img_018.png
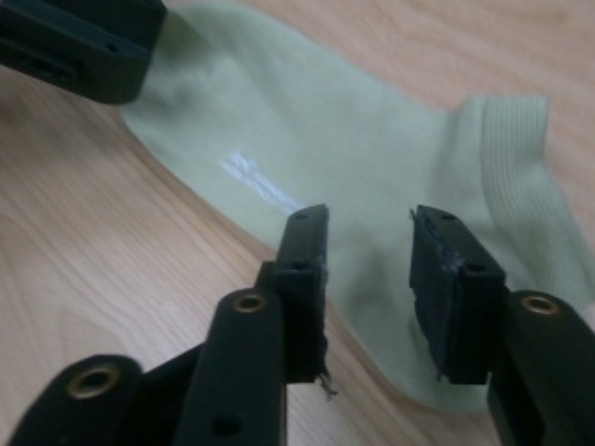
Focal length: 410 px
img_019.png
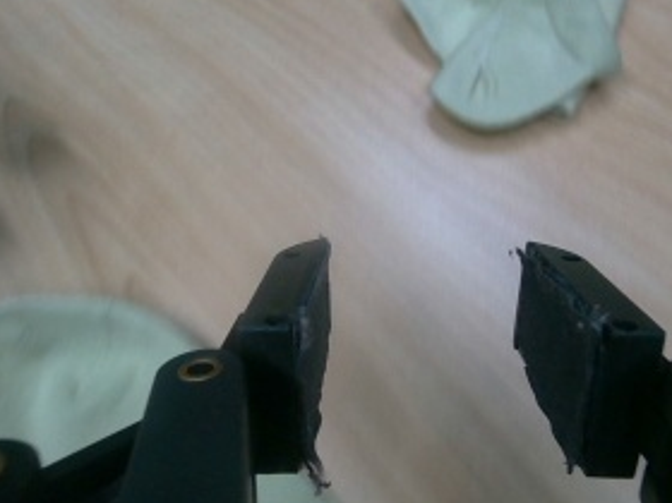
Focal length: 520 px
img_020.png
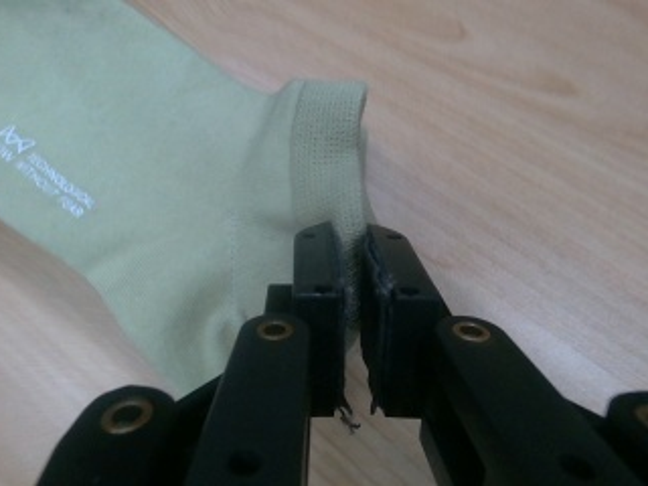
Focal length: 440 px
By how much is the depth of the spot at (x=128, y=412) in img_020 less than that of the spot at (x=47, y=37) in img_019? 20.1 centimeters
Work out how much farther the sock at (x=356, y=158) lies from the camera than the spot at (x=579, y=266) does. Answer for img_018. 4.6 centimeters
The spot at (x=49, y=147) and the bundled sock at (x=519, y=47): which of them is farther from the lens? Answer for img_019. The spot at (x=49, y=147)
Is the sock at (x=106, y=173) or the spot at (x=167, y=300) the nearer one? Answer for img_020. The spot at (x=167, y=300)
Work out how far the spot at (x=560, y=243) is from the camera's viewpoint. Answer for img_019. 17.3 centimeters
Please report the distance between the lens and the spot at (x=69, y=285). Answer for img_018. 15.8 centimeters
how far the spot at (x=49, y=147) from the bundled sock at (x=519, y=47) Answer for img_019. 19.5 centimeters
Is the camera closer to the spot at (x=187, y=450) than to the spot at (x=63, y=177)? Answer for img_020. Yes
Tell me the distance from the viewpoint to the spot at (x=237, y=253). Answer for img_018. 14.8 centimeters
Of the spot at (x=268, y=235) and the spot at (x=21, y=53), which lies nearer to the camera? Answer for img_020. The spot at (x=268, y=235)
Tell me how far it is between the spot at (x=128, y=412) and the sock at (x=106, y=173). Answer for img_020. 12.7 centimeters
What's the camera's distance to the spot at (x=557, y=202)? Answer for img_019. 17.9 centimeters
